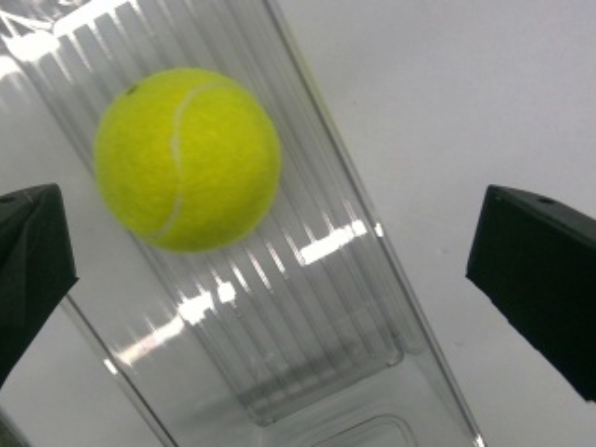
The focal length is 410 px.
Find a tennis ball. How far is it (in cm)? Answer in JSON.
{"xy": [185, 144], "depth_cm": 12.0}
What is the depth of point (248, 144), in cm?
12.5
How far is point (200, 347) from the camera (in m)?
0.21
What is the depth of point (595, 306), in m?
0.07
